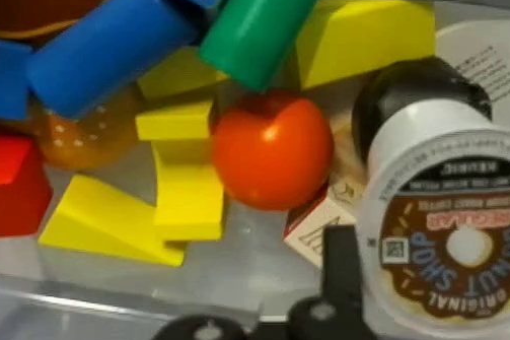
Query: Teleop here, how wide is the orange ball @ (273, 141) so I can set the jaws in m? Leave out the unit.
Result: 0.049
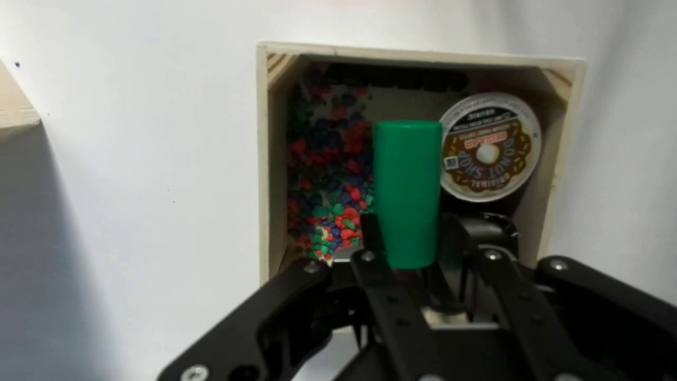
Query: Teleop here, how wide is the green cylinder @ (408, 139) so I can set the jaws in m? Leave out the unit.
Result: 0.027
